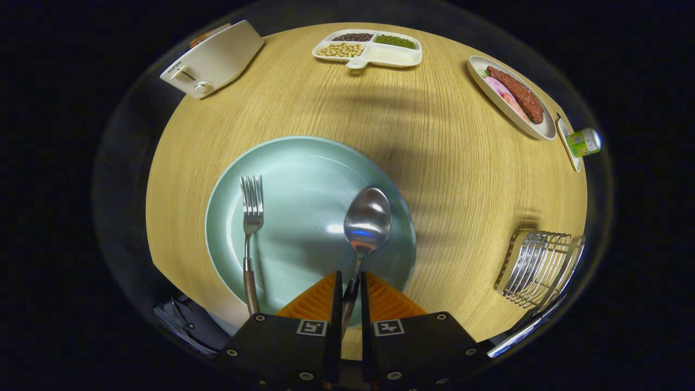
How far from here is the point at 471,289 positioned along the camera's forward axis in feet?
0.51

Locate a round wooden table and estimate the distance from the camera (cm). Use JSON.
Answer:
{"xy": [445, 179], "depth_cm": 16.1}

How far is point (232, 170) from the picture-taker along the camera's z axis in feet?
0.49

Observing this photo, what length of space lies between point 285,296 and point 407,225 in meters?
0.16

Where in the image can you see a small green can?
[583, 142]

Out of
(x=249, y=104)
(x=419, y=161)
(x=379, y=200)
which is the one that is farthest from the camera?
(x=249, y=104)

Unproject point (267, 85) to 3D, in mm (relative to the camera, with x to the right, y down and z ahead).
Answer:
(-126, -200, 186)

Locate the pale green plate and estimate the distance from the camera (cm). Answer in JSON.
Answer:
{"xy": [282, 163], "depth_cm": 16.1}

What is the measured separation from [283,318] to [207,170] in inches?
9.36

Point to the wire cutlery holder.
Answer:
(537, 269)

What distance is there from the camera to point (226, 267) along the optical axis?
15.4 cm

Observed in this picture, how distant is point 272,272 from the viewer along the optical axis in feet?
0.54

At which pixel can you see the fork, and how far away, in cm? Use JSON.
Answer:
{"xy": [253, 220], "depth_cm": 16.5}

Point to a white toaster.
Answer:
(214, 60)

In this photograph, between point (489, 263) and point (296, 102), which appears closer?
point (489, 263)

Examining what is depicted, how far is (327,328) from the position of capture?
0.196 ft

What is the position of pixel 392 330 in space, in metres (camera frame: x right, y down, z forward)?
(0.018, 0.064, 0.056)

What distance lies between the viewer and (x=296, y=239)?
16.5cm

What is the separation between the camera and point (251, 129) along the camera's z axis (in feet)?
0.60

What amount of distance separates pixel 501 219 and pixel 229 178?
0.996 ft

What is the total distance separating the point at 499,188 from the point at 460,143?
75 millimetres

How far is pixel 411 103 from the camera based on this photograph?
16.6 centimetres

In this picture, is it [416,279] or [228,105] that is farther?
[228,105]
